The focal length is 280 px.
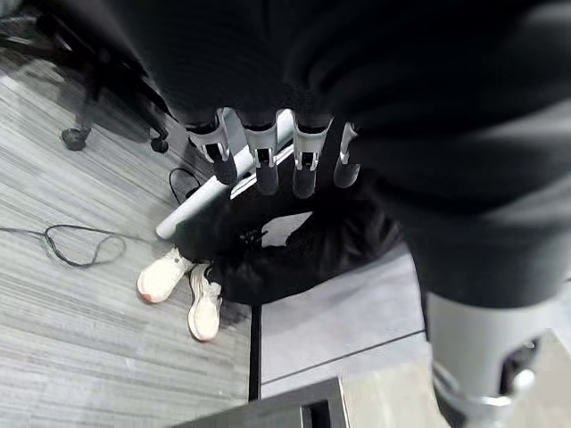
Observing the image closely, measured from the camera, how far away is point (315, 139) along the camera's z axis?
5.14 inches

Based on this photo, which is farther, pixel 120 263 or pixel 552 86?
pixel 120 263

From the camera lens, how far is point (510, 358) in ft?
0.253

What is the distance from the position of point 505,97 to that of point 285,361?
0.881 metres

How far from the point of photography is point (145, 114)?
3.335 feet

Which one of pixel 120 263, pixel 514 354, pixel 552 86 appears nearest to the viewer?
pixel 552 86

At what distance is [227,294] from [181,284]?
15.2 cm

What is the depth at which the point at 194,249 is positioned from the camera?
0.799 metres

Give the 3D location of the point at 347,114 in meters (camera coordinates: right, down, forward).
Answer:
(0.013, -0.026, 0.062)

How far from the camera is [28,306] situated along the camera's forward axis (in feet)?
1.809

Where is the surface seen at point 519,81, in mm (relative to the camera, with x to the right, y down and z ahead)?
(34, -22, 41)

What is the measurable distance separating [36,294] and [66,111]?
543mm

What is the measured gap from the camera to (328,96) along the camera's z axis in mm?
62

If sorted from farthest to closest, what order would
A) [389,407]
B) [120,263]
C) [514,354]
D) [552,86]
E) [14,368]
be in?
[120,263], [14,368], [389,407], [514,354], [552,86]

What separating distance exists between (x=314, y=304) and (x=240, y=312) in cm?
30.9

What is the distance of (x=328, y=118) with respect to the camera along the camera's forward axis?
0.113m

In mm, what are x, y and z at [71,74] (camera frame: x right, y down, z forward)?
(-678, -482, 851)

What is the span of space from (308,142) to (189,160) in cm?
111.8

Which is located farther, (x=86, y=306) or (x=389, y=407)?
(x=86, y=306)

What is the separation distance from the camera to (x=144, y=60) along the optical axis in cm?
6.6

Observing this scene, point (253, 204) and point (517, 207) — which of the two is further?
point (253, 204)

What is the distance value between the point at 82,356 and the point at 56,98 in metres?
0.713

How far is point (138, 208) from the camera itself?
0.855 m
